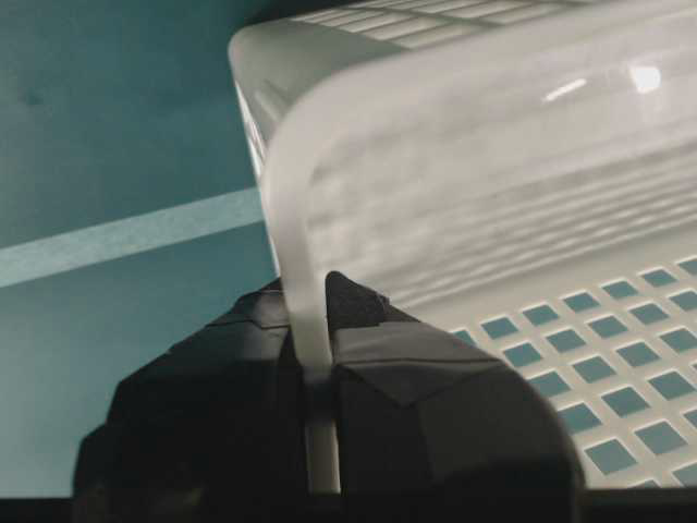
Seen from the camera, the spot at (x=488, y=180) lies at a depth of 24 cm.
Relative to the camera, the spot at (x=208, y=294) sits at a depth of 24 cm.
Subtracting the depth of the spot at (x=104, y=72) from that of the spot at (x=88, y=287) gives 3 cm.
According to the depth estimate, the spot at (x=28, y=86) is 19 cm from the camera.
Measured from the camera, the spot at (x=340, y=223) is 23 cm away.
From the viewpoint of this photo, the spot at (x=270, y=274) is 25 cm away.
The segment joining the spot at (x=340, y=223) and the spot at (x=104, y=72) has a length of 9 cm.
